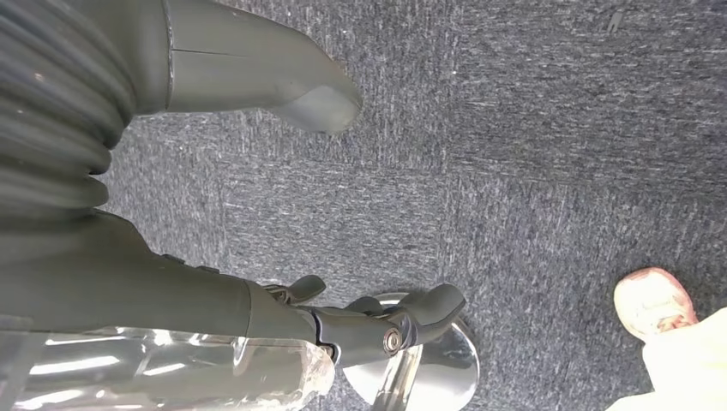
- Does the surface at x=324, y=220 lie farther from the camera than the surface at x=466, y=65?
- yes
- Which one's nearer, the surface at x=628, y=138 or the surface at x=321, y=254?
- the surface at x=628, y=138
- What is the distance between the surface at x=324, y=220 and the surface at x=492, y=278, measured point to point?
- 0.366m
- Camera-to-surface at x=372, y=37 range?
- 0.657m
- Which one is closer up, the surface at x=492, y=278 or the surface at x=694, y=126?
- the surface at x=694, y=126
- Not the pixel distance, the real one: how far is the surface at x=321, y=254 from the surface at x=694, y=126?
- 0.698m
